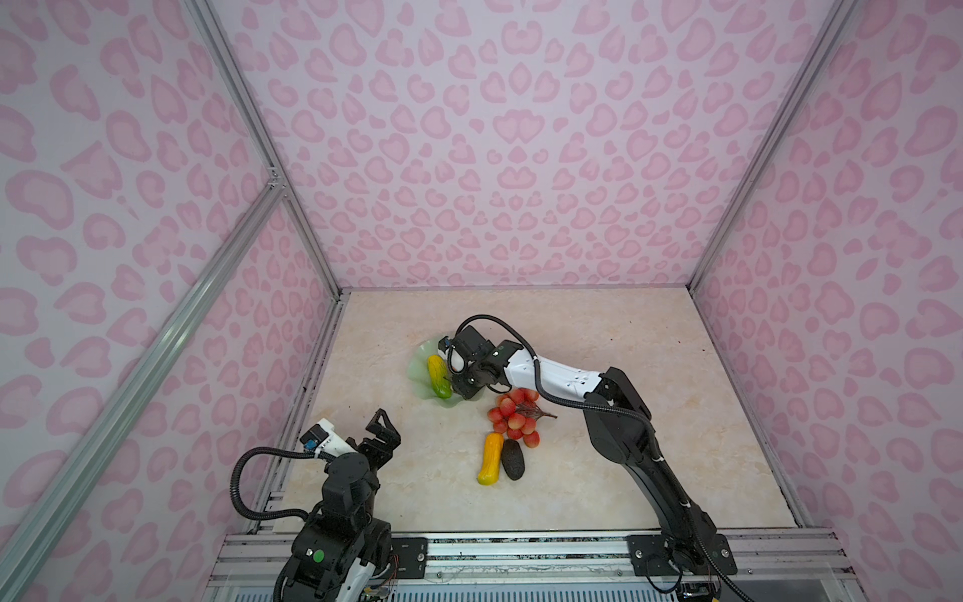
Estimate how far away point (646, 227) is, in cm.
110.2
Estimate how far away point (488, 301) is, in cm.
120.3
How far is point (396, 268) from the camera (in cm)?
121.4
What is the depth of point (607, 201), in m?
1.04
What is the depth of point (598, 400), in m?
0.56
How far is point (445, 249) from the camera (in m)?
1.16
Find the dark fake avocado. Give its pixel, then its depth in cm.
(511, 449), 86.8 cm
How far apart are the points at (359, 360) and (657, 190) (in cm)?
94.7
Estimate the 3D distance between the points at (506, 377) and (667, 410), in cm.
50.1
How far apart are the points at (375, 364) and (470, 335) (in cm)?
41.0
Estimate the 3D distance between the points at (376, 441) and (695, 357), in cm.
87.4
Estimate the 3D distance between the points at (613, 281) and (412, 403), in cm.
75.4
